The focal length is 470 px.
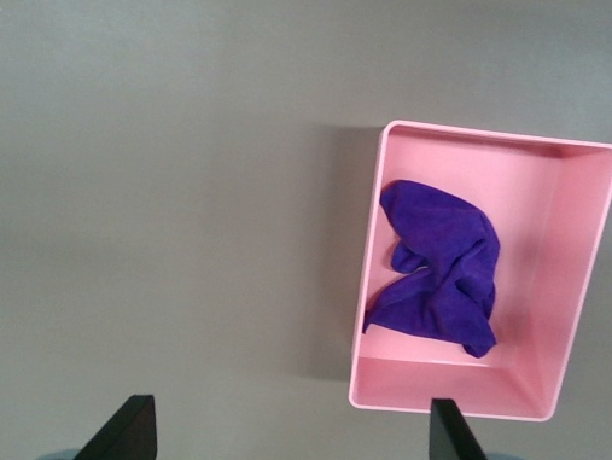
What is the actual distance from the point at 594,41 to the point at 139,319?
647 millimetres

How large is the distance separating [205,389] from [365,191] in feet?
1.134

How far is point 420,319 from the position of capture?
1.909 feet

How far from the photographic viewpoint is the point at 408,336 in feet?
2.001

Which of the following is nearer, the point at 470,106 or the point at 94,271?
the point at 470,106

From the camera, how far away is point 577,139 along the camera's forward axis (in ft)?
1.780

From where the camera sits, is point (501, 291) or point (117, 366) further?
point (117, 366)

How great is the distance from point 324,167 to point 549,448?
0.521 metres

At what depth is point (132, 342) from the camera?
627mm

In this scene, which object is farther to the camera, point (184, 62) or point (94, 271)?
point (94, 271)

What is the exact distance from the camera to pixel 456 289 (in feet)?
1.780

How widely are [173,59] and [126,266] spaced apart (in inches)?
10.17

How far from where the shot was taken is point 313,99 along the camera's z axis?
21.37 inches

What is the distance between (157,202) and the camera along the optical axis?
1.897 ft

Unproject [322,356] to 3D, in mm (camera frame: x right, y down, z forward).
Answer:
(23, 170, 625)

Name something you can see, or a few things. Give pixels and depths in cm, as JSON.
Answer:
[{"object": "cloth", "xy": [448, 267], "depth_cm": 53.4}, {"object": "pink bin", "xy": [572, 249], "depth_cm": 51.4}]

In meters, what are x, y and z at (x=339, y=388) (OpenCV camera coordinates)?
(0.047, 0.217, 0.635)

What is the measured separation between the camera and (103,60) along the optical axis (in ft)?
1.772
